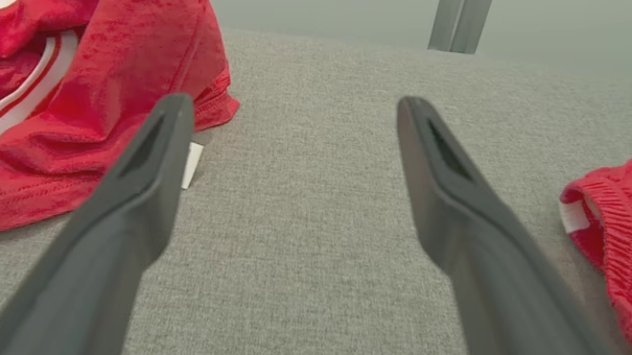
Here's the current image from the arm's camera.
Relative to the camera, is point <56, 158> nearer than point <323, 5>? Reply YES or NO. YES.
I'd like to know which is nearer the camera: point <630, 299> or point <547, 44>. Point <630, 299>.
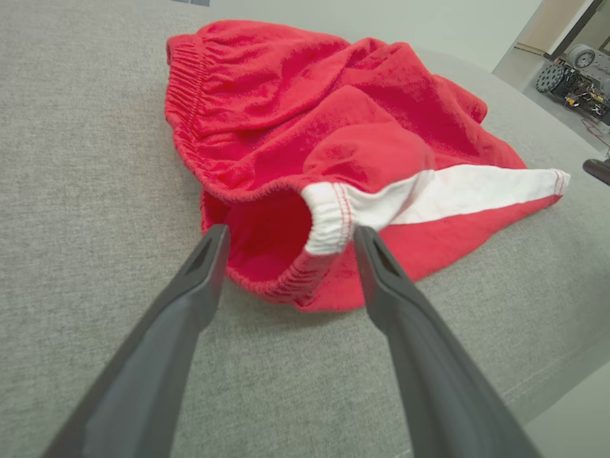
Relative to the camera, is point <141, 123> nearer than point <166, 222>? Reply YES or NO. NO.
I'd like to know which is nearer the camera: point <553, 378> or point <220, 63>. Point <220, 63>.
